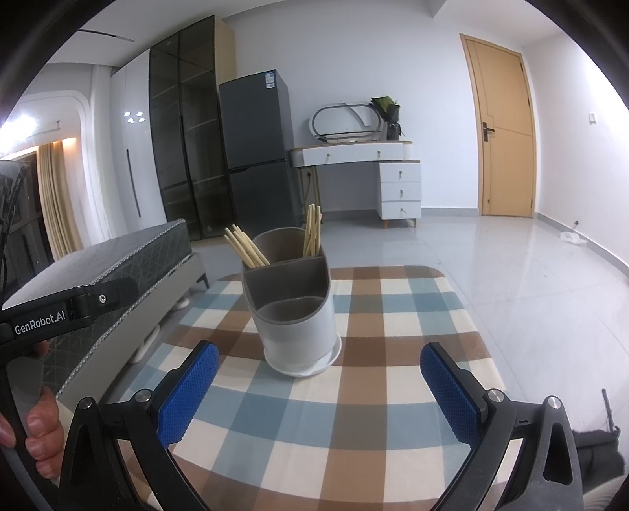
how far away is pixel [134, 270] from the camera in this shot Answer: 0.743 m
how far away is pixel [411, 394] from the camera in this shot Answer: 0.265 m
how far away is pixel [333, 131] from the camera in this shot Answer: 1.937 m
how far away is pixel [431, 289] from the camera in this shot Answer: 0.469 m
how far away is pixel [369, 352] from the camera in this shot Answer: 0.343 m
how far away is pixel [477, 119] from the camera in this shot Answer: 1.727 m
